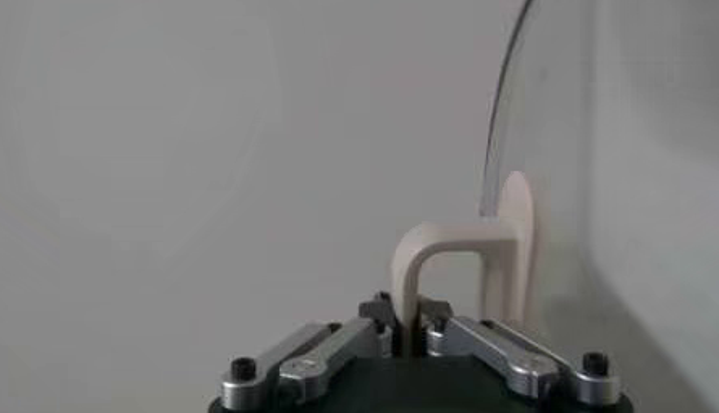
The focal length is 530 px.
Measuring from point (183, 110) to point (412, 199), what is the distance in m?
0.28

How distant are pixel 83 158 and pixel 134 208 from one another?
0.08 meters

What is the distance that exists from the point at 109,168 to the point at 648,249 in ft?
1.85

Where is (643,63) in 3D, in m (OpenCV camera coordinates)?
(0.232, -0.117, 0.419)

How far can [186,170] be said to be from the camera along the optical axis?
60.9cm

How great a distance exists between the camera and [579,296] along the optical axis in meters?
0.63

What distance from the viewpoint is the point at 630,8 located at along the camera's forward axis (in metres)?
0.43

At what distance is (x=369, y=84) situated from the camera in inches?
22.67

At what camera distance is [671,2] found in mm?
367

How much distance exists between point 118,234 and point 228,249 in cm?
13.1

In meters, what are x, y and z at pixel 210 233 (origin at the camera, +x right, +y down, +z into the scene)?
(-0.175, 0.031, 0.632)

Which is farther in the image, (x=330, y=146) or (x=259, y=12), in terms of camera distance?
(x=330, y=146)

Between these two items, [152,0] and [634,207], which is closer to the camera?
[634,207]

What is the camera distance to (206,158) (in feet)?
1.98

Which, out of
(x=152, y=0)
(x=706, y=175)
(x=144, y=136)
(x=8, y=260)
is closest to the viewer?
(x=706, y=175)

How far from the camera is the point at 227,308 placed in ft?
2.17

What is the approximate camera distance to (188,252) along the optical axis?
2.102ft

